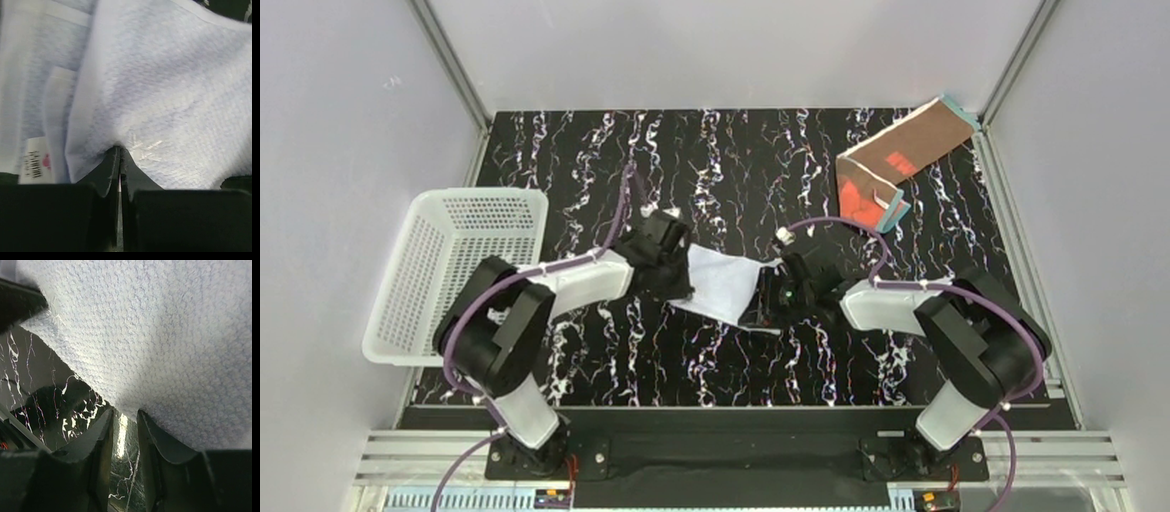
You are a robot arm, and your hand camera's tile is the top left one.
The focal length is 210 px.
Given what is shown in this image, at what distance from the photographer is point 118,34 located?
0.402 ft

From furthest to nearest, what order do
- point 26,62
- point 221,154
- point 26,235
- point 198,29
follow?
1. point 221,154
2. point 198,29
3. point 26,62
4. point 26,235

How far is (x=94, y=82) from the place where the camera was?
129mm

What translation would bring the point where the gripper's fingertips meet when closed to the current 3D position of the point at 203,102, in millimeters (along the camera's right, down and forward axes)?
(62, -38, 5)

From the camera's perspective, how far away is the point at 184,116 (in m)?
0.153

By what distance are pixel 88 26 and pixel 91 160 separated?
0.289 feet

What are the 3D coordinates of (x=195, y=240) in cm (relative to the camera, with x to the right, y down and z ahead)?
(1.0, 1.6, 2.9)

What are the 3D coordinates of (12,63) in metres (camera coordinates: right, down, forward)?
(-0.063, -0.035, 0.112)

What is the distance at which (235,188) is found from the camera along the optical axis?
0.648 feet

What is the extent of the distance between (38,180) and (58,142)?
0.033 metres

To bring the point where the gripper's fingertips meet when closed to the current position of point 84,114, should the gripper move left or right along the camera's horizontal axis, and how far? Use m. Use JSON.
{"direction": "left", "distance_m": 0.023}

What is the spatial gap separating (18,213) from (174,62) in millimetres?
131

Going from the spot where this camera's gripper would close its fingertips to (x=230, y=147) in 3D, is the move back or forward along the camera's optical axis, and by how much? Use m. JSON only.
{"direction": "forward", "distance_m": 0.031}

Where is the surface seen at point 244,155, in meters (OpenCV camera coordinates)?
(0.110, 0.027, 0.191)

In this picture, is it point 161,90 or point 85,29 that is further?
point 161,90

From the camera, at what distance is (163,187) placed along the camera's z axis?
0.172 meters

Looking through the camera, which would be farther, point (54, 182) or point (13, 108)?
point (54, 182)

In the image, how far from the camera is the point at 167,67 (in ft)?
0.455

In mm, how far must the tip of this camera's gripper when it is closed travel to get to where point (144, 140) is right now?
21

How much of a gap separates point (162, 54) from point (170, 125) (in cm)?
5.1

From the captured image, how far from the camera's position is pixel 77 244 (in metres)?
0.030

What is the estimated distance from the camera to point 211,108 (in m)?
0.158

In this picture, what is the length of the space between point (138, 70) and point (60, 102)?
0.054 metres

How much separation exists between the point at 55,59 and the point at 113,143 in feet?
0.218

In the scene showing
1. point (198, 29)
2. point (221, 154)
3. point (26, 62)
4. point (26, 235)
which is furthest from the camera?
point (221, 154)

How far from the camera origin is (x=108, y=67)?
12.8 cm
